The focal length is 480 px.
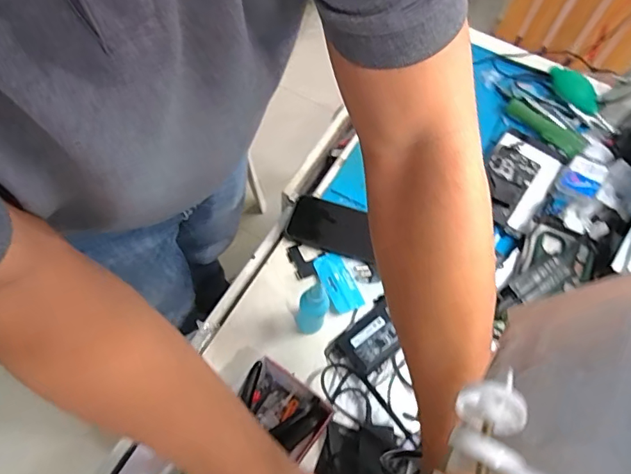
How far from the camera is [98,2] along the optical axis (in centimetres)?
22.4

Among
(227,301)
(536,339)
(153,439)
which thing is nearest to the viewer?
(536,339)

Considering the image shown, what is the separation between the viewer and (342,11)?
0.285 meters

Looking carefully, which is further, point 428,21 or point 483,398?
point 428,21

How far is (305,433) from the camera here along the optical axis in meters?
0.488

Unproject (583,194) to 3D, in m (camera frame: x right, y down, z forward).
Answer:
(0.395, -0.063, 0.717)

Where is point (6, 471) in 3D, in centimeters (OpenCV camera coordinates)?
(-78.8, 59.6, 118.7)

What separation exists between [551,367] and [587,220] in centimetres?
59.6

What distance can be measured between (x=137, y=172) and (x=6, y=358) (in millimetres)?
153

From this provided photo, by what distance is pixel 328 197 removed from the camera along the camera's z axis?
0.733 meters

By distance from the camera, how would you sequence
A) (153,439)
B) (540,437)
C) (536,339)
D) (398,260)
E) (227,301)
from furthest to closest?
(227,301) → (398,260) → (153,439) → (536,339) → (540,437)

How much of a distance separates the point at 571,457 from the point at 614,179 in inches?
28.31

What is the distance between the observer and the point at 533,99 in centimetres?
84.2

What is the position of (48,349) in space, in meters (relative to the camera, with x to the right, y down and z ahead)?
(-0.180, 0.076, 0.316)

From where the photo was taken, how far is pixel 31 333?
31.5 centimetres

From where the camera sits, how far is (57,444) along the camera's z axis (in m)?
1.339

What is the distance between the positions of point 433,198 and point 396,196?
3.0cm

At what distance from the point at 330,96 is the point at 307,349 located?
4.714ft

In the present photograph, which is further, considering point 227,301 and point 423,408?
point 227,301

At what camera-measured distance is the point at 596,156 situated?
81.2 centimetres

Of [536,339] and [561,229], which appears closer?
[536,339]

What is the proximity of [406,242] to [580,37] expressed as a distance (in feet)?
6.294

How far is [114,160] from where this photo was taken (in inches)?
11.95
